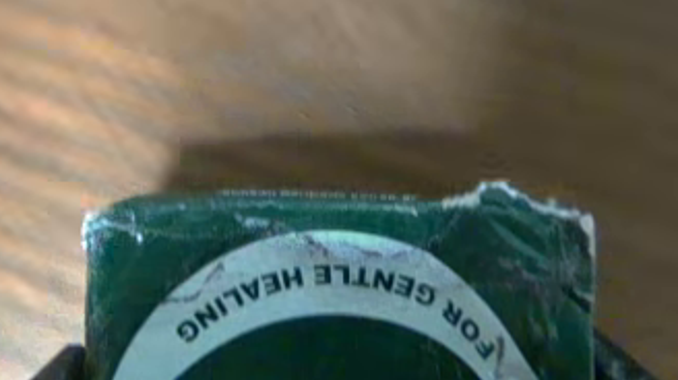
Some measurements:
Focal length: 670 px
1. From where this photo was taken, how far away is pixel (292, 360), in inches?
Pixel (292, 360) sits 2.6 inches from the camera.
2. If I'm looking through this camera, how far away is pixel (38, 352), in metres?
Pixel (38, 352) sits 0.103 metres from the camera.
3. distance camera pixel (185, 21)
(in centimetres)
Pixel (185, 21) sits 10.6 centimetres from the camera.
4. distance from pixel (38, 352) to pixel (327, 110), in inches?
Between pixel (38, 352) and pixel (327, 110), the distance is 2.3 inches.
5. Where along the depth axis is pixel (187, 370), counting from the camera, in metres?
Measured from the camera, pixel (187, 370) is 0.067 metres away.
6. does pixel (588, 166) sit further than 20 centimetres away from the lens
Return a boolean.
false
